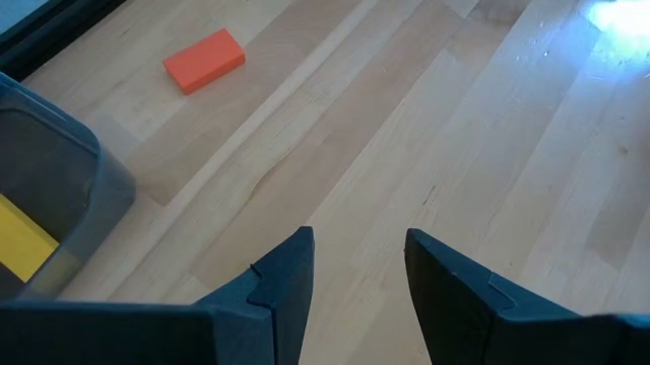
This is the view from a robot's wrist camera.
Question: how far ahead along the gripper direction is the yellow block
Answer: About 9.2 cm

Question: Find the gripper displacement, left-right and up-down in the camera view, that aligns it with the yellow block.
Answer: 20.9 cm left, then 5.5 cm down

